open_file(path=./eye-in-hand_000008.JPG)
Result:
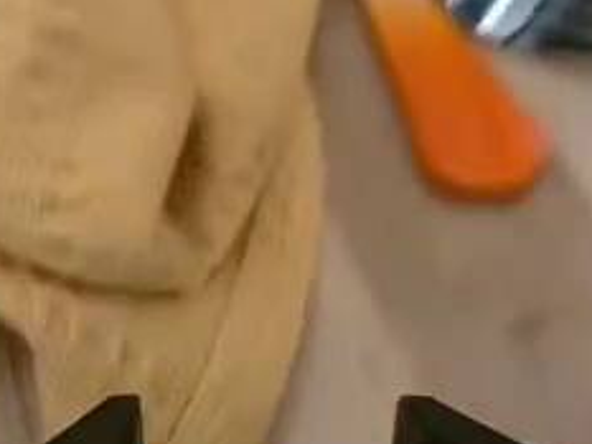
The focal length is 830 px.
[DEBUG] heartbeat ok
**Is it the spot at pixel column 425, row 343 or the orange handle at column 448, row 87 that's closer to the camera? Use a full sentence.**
Between the spot at pixel column 425, row 343 and the orange handle at column 448, row 87, the lens is nearest to the spot at pixel column 425, row 343.

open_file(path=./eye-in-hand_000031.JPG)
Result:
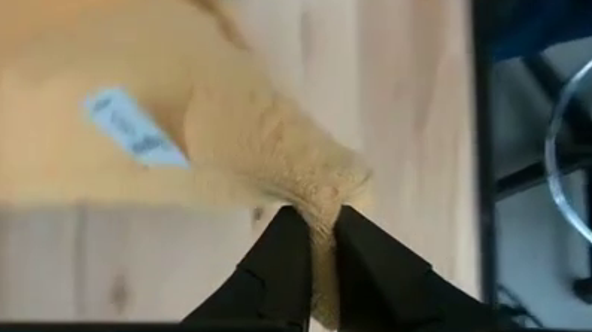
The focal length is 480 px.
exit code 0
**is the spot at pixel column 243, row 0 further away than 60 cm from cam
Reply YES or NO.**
NO

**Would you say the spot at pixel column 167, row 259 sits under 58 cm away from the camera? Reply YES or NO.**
YES

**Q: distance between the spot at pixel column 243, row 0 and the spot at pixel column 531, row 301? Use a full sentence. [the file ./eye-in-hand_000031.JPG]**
The distance of the spot at pixel column 243, row 0 from the spot at pixel column 531, row 301 is about 113.9 cm.

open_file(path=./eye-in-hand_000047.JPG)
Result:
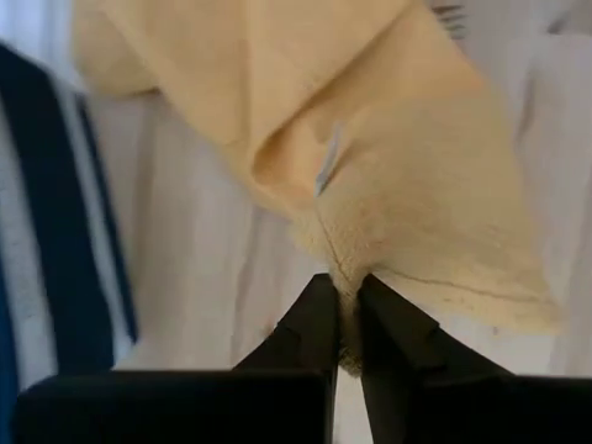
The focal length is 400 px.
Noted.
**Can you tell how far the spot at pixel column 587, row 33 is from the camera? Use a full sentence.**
The range from the camera to the spot at pixel column 587, row 33 is 23.5 cm.

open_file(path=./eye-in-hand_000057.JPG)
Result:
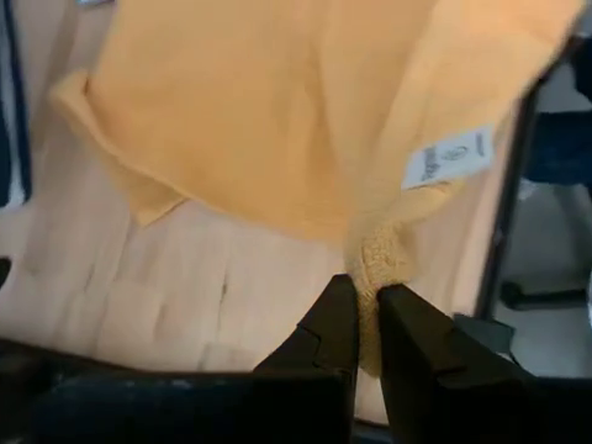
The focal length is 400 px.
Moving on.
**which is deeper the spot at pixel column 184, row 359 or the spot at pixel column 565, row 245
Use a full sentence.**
Seen from the camera, of the spot at pixel column 184, row 359 and the spot at pixel column 565, row 245 the further one is the spot at pixel column 565, row 245.

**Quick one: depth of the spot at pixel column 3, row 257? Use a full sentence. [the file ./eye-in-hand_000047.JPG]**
The spot at pixel column 3, row 257 lies at roughly 22.0 cm from the camera.

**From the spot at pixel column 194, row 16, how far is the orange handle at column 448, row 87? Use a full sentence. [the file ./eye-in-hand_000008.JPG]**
The distance from the spot at pixel column 194, row 16 to the orange handle at column 448, row 87 is 5.3 cm.

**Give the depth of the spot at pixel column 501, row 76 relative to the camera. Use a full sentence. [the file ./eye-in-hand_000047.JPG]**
Seen from the camera, the spot at pixel column 501, row 76 lies at a depth of 25.0 cm.

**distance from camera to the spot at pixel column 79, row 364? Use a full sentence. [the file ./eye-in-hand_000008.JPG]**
The spot at pixel column 79, row 364 lies at roughly 12.2 cm from the camera.

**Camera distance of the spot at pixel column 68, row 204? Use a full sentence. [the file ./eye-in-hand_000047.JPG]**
From the lens, the spot at pixel column 68, row 204 is about 28.9 cm away.

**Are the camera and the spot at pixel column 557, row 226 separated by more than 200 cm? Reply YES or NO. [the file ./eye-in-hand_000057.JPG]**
NO

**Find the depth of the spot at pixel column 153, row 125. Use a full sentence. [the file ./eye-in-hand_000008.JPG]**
The depth of the spot at pixel column 153, row 125 is 11.8 cm.

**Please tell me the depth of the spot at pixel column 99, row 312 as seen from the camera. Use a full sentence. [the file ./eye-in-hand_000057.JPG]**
Along the camera's viewing axis, the spot at pixel column 99, row 312 is 35.2 cm out.

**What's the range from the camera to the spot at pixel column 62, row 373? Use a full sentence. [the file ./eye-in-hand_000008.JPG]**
The spot at pixel column 62, row 373 lies at roughly 12.3 cm from the camera.

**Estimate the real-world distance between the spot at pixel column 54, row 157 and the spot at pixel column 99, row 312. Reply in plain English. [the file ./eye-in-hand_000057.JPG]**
Straight-line distance, the spot at pixel column 54, row 157 to the spot at pixel column 99, row 312: 14.2 cm.

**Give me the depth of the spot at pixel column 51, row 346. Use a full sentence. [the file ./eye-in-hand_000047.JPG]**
The camera sees the spot at pixel column 51, row 346 at a depth of 24.3 cm.

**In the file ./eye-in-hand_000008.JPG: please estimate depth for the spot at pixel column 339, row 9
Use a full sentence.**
The range from the camera to the spot at pixel column 339, row 9 is 18.7 cm.

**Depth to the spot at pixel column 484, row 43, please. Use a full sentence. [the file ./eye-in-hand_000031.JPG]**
The spot at pixel column 484, row 43 lies at roughly 40.6 cm from the camera.

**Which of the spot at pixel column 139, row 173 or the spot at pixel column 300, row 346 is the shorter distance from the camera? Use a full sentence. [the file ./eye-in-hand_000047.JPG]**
Between the spot at pixel column 139, row 173 and the spot at pixel column 300, row 346, the one that comes first in depth is the spot at pixel column 300, row 346.

